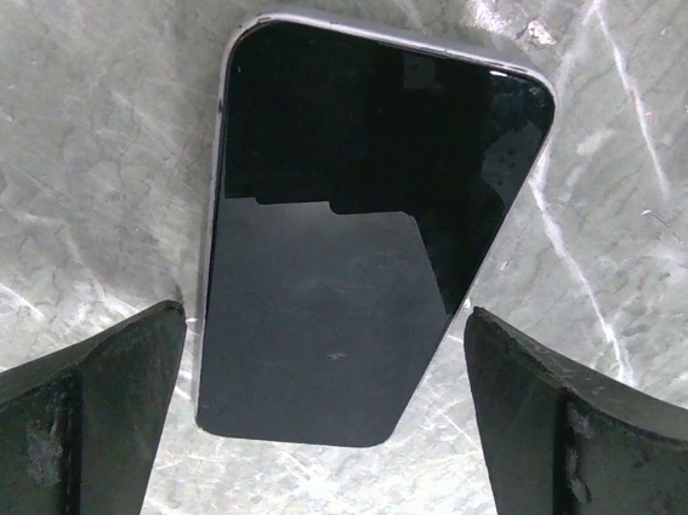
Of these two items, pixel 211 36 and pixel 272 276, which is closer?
pixel 211 36

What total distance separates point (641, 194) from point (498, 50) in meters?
0.060

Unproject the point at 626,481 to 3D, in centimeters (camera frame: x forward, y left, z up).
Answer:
(6.4, -3.5, -2.8)

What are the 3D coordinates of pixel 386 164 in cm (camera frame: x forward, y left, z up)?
(11.7, -0.9, 2.1)

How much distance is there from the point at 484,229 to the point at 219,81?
0.235ft

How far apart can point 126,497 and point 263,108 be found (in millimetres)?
87

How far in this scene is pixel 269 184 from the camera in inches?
4.68

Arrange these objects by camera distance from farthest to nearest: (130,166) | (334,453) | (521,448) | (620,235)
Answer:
(334,453) > (620,235) > (130,166) > (521,448)

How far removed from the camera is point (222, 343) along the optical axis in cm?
15.3

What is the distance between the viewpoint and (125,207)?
0.132m

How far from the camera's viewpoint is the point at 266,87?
0.104 metres

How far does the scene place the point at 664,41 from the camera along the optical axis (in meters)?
0.113

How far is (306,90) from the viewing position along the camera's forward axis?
0.105 metres

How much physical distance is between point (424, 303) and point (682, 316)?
93 mm

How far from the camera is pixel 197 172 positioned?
127mm

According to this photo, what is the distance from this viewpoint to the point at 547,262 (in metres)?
0.153

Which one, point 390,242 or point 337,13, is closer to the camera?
point 337,13

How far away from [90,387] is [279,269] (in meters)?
0.055

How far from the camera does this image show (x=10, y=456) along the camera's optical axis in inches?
2.83

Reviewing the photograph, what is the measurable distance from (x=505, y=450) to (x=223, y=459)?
0.443ft

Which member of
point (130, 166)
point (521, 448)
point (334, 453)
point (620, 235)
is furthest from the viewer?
point (334, 453)

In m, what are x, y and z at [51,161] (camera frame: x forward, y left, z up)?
(0.123, 0.069, 0.023)

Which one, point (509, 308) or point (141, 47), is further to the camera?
point (509, 308)
